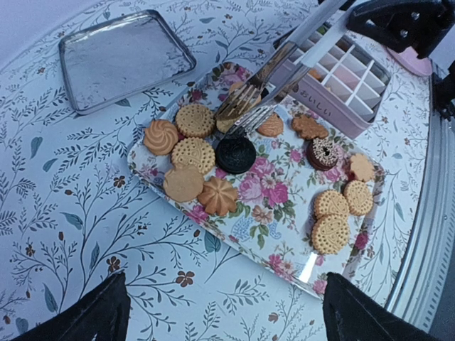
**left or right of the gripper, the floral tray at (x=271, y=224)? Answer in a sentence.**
The answer is right.

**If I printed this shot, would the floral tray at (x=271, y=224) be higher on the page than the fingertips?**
Yes.

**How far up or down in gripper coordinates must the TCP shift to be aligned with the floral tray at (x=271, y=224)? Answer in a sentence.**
Move the gripper 82 mm down.

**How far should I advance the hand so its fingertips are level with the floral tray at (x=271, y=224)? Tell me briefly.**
Around 146 mm to go.

